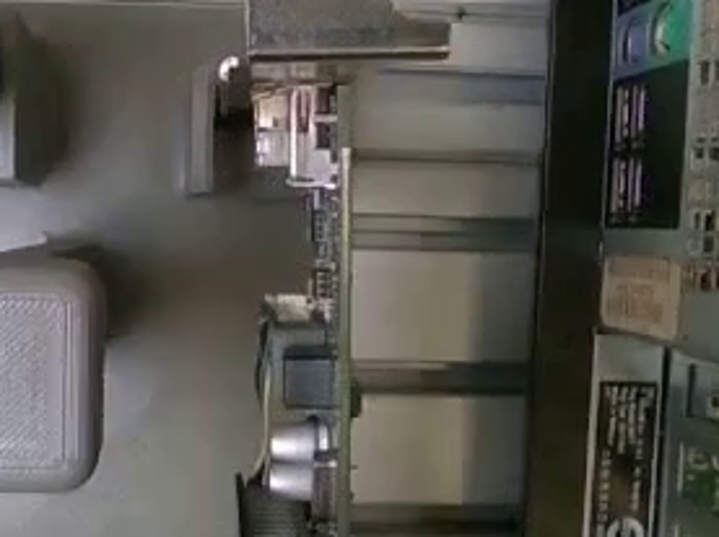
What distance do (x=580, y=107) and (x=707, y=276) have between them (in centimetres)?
6.3

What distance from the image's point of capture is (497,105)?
280mm

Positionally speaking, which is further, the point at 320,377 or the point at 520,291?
the point at 520,291

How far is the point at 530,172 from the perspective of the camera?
11.11 inches

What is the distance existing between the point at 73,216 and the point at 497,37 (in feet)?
0.399

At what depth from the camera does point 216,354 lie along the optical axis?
264 mm

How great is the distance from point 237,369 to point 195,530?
4.4 centimetres

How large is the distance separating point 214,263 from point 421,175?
0.060 m

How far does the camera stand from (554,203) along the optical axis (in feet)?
0.876

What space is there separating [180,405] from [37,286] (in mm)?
144

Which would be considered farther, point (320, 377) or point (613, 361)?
point (613, 361)

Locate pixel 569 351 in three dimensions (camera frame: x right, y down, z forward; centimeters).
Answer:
(5.2, 2.1, 27.0)

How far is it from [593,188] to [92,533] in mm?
156

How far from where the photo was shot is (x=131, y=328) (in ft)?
0.849

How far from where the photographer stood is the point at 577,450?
0.272 meters

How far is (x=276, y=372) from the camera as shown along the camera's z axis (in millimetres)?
147

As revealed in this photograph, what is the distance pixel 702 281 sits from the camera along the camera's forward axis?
222 millimetres

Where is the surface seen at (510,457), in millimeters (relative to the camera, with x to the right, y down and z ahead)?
(40, 51, 283)

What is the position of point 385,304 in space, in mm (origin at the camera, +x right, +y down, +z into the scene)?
(6, 10, 277)

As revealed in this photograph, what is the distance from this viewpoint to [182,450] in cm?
26.3
